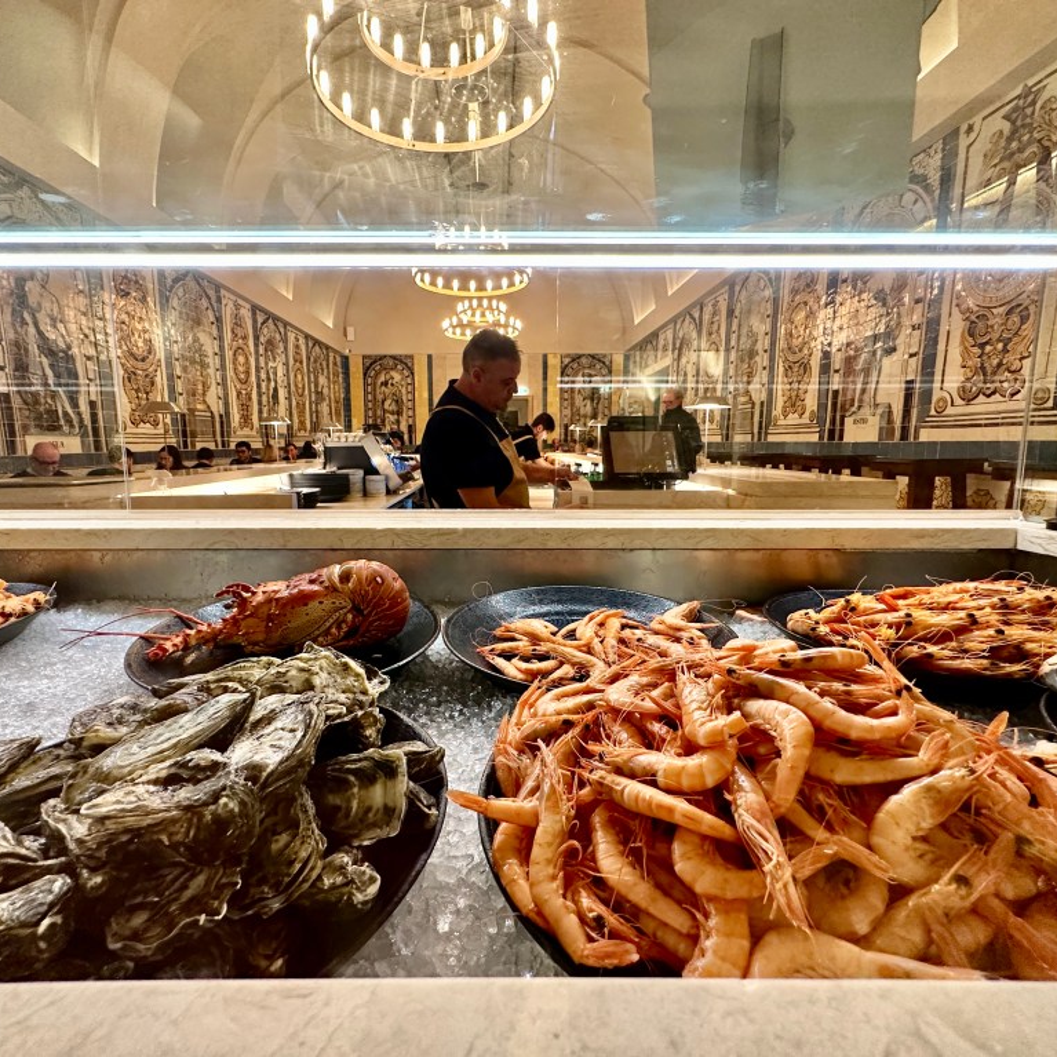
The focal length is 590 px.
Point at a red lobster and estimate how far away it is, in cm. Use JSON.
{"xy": [301, 612], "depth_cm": 50.9}
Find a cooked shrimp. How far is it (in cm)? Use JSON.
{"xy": [835, 959], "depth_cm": 26.1}
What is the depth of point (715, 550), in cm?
63.9
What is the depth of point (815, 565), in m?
0.639
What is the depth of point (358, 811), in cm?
29.1
